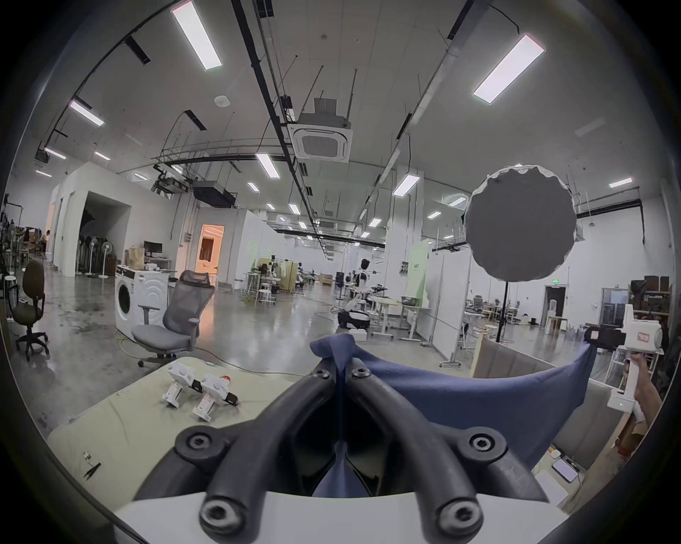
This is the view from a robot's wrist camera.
(1) Give the depth of the spot at (410, 226) relative to the camera. Use cm. No need to be exact.
Solution: I'd say 617 cm.
(2) What is the depth value of the spot at (400, 267)? Use cm. No need to be exact.
Solution: 593 cm from the camera.
(3) the depth at the spot at (261, 322)? Use cm. No need to be exact.
Solution: Around 377 cm.
(4) What's the depth of the spot at (181, 209) in this frame? Use cm. No need to be exact.
Solution: About 551 cm from the camera.
(5) Estimate the camera's range to the spot at (358, 186). Use cm. No need to be exact.
Solution: Approximately 728 cm.
